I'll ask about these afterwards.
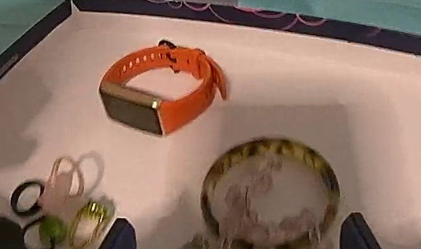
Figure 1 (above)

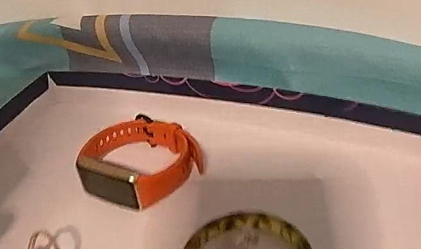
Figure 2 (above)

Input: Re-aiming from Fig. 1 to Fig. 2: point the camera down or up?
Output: Up.
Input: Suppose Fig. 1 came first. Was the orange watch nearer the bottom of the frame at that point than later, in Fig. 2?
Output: No.
